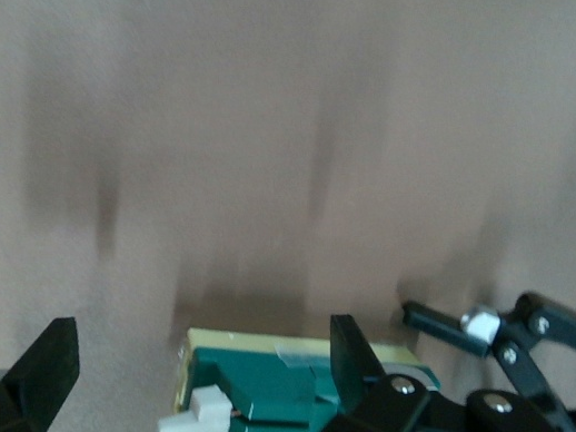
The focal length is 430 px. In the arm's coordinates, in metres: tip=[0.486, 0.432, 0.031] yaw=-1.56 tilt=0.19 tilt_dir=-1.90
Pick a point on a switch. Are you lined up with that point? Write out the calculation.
Switch: pixel (297, 388)
Going straight down, the gripper lands at: (195, 284)
Offset right in the picture ≈ 0.038 m
Offset up in the picture ≈ -0.032 m
Picture right, in the arm's axes = (cos(yaw), sin(yaw)) = (cos(-1.56), sin(-1.56)) = (0.011, -1.000)
Picture up, in the arm's axes = (-sin(yaw), cos(yaw)) = (1.000, 0.011)
Move = offset right · picture right + offset up · picture up = 0.038 · (0.011, -1.000) + (-0.032) · (1.000, 0.011) = (-0.032, -0.038) m
New position = tip + move = (0.486, 0.432) + (-0.032, -0.038) = (0.454, 0.394) m
Length of the move = √((-0.032)² + (-0.038)²) = 0.050 m
Lined up (within 0.02 m)? 0.050 ≥ 0.02, so no
